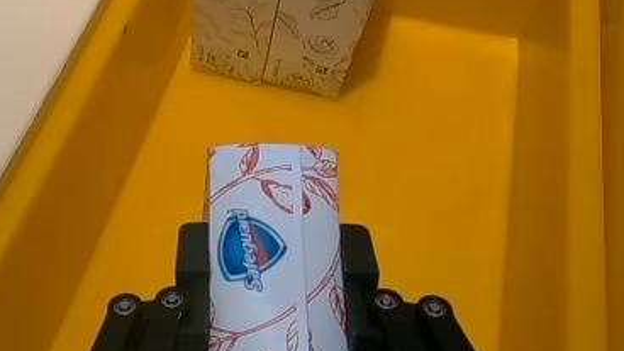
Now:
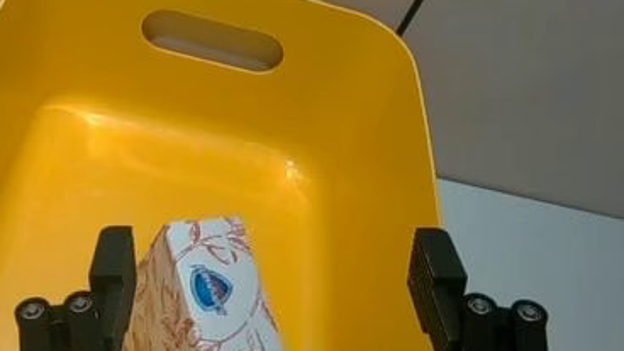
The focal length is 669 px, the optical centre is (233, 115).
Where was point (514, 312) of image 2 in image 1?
on the gripper
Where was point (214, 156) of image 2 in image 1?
out of view
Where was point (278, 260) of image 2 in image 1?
out of view
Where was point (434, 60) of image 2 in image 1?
out of view
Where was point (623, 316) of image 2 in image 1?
out of view
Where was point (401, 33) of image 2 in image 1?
out of view
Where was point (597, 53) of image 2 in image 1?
out of view
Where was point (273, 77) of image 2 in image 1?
out of view
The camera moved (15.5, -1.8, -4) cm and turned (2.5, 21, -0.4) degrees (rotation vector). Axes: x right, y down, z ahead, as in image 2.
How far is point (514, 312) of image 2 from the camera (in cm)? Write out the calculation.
Match in image 1: it moves with the camera, so can't triangulate
Depth by eye ≈ 14.4 cm
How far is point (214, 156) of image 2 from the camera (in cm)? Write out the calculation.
Match in image 1: out of view, so can't triangulate
Depth by eye ≈ 41.7 cm
